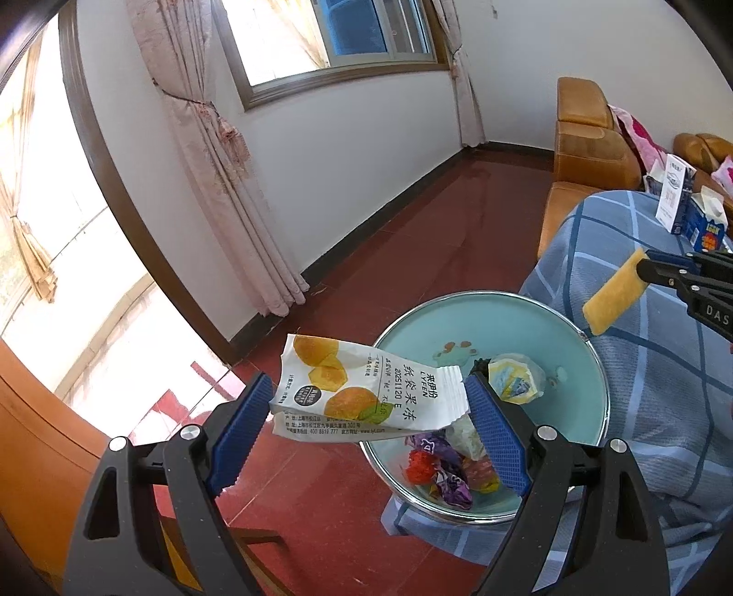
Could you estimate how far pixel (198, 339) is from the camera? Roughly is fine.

Maybe 1306 mm.

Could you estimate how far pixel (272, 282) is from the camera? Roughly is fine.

Maybe 995 mm.

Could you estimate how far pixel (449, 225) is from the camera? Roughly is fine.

Maybe 1528 mm.

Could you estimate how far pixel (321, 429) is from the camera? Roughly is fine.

Maybe 110 mm.

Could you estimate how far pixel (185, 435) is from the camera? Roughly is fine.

Maybe 64 mm.

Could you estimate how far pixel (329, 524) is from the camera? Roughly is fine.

Maybe 622 mm.

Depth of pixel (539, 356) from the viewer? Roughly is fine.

Estimated at 270 mm.

